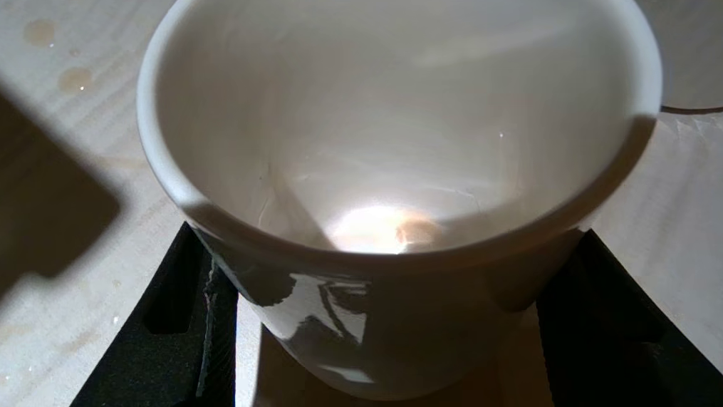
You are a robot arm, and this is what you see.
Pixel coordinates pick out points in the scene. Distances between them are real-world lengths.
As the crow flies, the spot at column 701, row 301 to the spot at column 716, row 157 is 55 millimeters.
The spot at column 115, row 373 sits 64 millimeters from the camera.
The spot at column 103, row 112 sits 179 millimeters from the camera.
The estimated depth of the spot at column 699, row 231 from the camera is 160 millimeters.
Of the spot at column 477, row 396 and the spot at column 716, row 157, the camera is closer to the spot at column 477, row 396.
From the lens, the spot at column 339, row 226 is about 137 millimeters away.
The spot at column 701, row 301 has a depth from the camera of 153 millimeters.
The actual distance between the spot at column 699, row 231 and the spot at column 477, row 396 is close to 97 millimeters.
